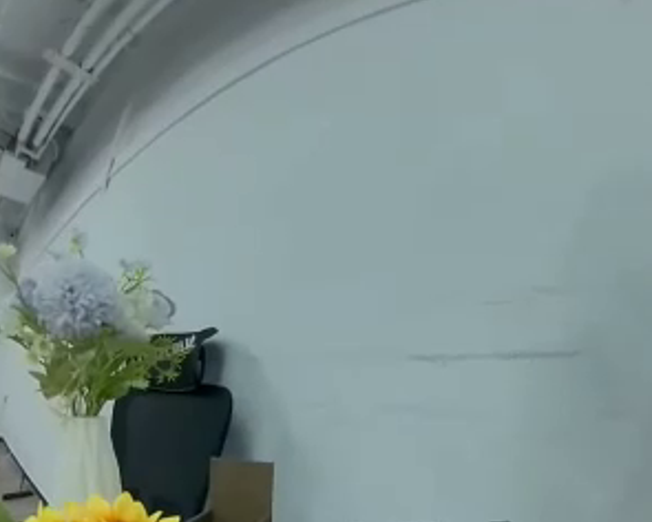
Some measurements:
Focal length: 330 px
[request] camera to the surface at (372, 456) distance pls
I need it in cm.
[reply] Roughly 57.8 centimetres.
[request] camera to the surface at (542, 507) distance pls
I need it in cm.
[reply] Roughly 36.0 centimetres.
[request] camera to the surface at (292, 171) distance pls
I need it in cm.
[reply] Roughly 98.9 centimetres.
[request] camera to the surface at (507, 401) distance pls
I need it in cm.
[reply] Roughly 46.4 centimetres.
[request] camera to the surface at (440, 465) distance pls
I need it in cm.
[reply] Roughly 49.1 centimetres.
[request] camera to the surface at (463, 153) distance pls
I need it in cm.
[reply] Roughly 69.1 centimetres.
